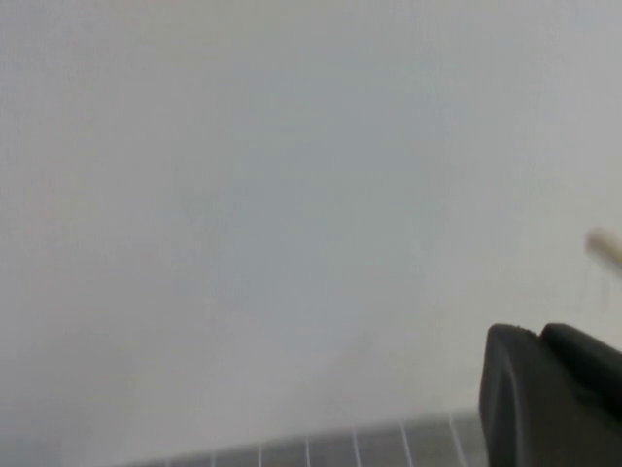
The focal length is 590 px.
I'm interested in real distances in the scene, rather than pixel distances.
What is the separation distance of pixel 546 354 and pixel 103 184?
0.402m

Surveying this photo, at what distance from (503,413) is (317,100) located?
0.367m

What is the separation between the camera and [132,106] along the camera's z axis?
1.371ft

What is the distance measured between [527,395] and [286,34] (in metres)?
0.357

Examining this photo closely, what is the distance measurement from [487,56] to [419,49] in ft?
0.171

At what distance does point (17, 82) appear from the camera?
40.2 centimetres

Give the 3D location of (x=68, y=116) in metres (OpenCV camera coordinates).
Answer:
(-0.171, -0.086, 0.417)

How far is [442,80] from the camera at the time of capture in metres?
0.434

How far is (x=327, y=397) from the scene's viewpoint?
2.030 ft

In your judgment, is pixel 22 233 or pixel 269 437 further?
pixel 269 437

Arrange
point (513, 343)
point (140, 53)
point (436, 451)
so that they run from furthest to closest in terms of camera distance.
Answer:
point (436, 451) > point (140, 53) > point (513, 343)

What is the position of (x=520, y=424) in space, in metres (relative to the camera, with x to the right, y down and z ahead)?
(0.027, 0.025, 0.079)

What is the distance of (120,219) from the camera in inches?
18.19

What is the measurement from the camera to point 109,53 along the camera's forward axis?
399 millimetres

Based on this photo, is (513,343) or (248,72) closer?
(513,343)

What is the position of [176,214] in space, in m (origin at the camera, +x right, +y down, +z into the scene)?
(-0.108, -0.019, 0.466)

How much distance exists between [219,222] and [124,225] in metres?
0.073

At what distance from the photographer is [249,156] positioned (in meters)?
0.446

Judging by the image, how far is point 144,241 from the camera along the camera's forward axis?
0.476m

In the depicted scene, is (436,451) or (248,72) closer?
(248,72)

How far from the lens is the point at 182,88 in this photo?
41.4 centimetres

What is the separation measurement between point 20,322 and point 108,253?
0.340ft

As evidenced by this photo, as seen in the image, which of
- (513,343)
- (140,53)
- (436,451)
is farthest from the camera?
(436,451)
